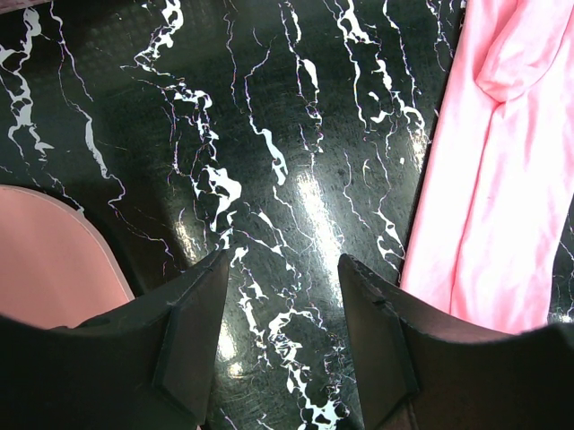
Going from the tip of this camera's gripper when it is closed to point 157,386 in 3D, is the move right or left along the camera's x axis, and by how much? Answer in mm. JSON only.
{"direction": "left", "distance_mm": 25}

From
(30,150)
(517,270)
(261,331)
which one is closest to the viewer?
(30,150)

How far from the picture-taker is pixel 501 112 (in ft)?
1.146

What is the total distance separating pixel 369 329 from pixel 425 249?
279 millimetres

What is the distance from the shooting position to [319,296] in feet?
1.123

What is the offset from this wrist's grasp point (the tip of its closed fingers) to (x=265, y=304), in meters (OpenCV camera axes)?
(-0.020, 0.062, 0.183)

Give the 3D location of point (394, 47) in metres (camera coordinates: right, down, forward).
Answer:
(0.100, -0.162, 0.329)

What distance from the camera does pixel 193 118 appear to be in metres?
0.300

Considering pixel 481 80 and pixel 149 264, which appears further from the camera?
pixel 481 80

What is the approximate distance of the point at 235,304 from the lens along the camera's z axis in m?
0.326

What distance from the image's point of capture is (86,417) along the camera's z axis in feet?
0.172

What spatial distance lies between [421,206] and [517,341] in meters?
0.327

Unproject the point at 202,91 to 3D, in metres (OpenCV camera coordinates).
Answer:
(-0.074, -0.109, 0.299)

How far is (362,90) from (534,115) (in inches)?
7.37

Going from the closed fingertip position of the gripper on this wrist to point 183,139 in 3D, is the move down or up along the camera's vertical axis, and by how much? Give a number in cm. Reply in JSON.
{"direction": "up", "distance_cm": 8.7}

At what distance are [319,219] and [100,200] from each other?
19.3 cm

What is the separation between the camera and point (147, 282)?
0.308 meters

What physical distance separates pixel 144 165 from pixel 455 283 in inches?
12.90

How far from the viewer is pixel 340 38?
31.8 cm

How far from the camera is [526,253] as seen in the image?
0.383m

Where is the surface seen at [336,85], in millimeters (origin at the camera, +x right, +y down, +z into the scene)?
(45, -123, 322)

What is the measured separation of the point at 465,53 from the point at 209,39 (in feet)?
0.802

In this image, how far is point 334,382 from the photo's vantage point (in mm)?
356

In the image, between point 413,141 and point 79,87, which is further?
point 413,141

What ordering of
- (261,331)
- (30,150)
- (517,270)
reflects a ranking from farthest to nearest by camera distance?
(517,270)
(261,331)
(30,150)

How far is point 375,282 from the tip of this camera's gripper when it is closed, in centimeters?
4.8

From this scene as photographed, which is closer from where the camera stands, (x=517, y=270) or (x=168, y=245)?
(x=168, y=245)
